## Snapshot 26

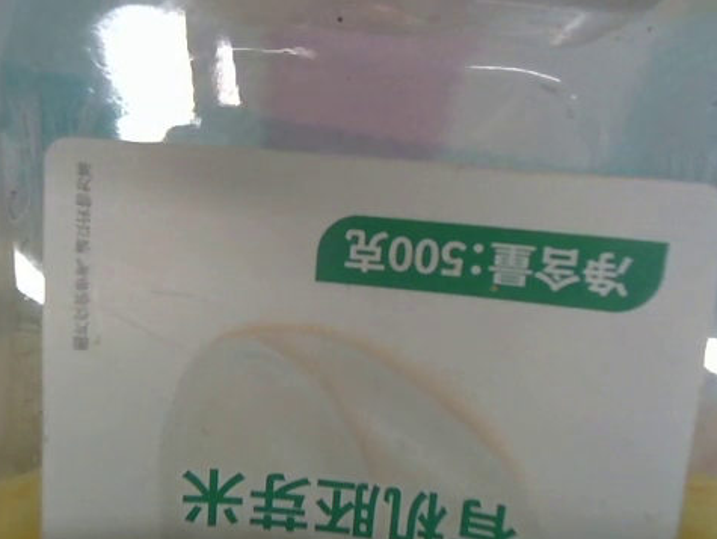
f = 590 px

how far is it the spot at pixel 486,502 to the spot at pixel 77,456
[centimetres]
5.3
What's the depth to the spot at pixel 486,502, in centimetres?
7.6
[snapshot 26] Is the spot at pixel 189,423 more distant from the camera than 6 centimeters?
yep
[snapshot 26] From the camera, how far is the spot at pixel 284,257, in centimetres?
7.5
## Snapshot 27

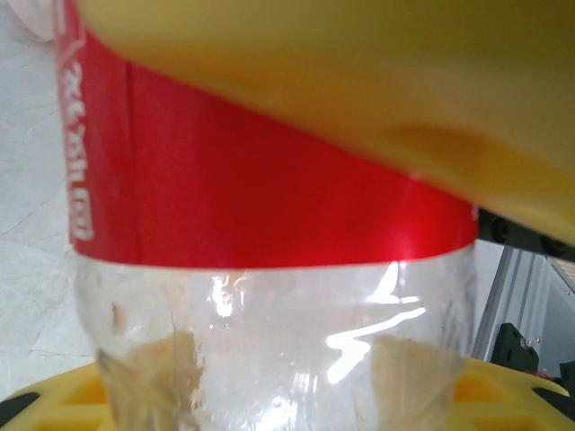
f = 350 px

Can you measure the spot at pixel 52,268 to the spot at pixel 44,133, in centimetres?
10.4
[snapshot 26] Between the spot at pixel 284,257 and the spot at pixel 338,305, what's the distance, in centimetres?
0.9
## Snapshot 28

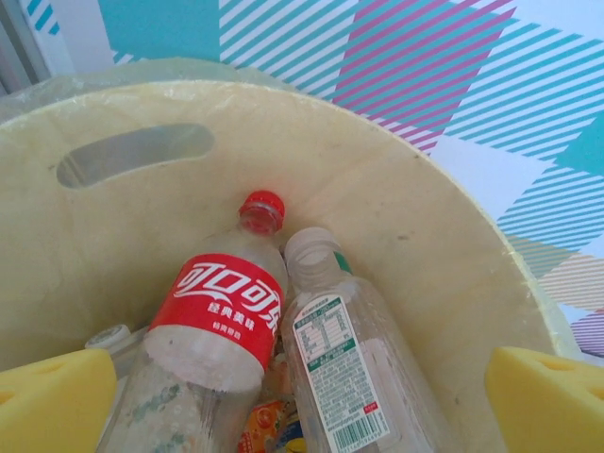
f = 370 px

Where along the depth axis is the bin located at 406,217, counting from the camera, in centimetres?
21.1
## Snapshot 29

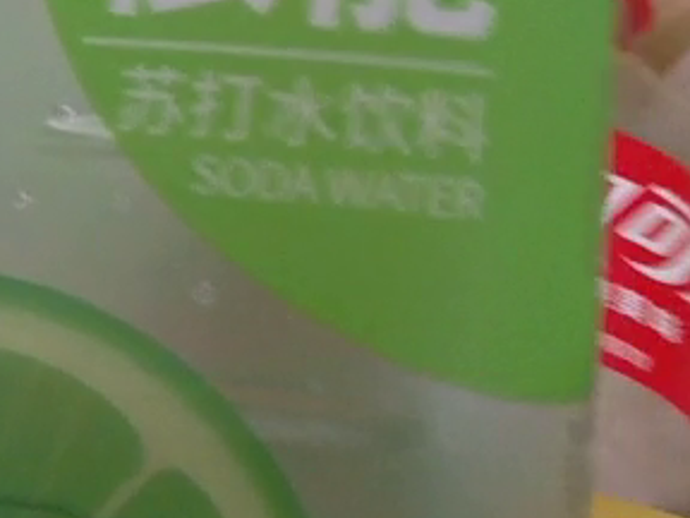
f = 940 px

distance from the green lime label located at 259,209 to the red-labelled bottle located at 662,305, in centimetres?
10.7
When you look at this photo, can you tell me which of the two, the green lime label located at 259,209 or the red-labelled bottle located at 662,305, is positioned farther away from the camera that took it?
red-labelled bottle
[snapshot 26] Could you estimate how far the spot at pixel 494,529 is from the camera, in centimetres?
7.6
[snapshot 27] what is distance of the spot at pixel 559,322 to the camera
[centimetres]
55.6
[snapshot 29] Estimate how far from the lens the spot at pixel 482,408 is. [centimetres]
6.3
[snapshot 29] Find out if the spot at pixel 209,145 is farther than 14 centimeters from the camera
nope
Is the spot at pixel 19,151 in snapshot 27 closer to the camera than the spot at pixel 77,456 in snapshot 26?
nope
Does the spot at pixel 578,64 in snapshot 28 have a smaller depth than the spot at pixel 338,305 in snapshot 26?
nope
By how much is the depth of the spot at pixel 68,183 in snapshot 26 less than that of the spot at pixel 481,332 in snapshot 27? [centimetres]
36.4
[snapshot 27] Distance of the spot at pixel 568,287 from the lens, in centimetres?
60.3
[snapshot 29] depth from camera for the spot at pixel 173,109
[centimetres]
5.9
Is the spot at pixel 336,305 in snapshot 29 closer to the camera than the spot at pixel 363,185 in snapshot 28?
yep
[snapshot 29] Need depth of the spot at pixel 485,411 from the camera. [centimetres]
6.3
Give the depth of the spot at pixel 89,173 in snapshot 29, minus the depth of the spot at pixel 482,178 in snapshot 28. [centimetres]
-24.8
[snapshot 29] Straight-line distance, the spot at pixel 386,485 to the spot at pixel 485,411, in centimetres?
0.8
